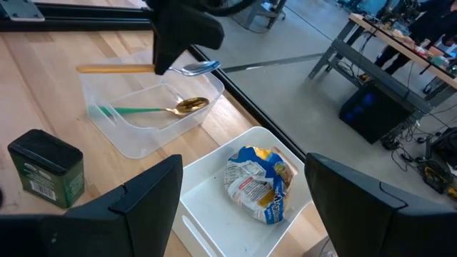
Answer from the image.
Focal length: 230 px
In image coordinates, the green handle lies on the following side of the gripper: left.
Horizontal move in the image needed to bring the white bin at (138, 132) to the snack bag at (258, 177): right.
The white bin at (138, 132), as compared with the white tray at (218, 231), is found further to the left in the image.
